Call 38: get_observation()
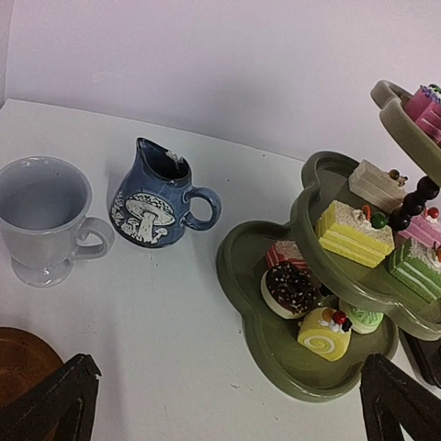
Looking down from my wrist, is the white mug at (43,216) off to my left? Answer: yes
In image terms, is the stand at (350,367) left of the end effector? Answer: no
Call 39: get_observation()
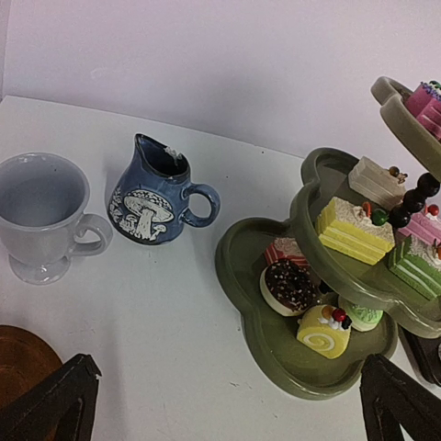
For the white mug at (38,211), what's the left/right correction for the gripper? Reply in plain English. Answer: Just about 0.177 metres left.
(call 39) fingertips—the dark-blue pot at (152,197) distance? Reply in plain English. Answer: Looks like 0.239 metres.
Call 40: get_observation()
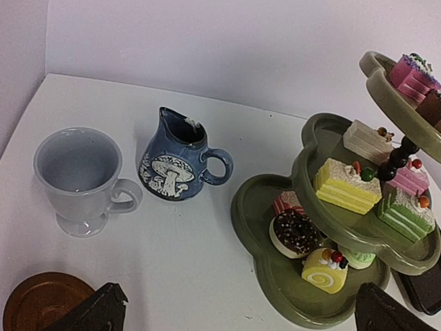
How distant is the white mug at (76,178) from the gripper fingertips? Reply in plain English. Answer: The white mug at (76,178) is 0.249 metres away.
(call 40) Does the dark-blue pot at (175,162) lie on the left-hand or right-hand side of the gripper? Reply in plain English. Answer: The answer is left.
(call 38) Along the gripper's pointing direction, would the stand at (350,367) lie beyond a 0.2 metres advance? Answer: no
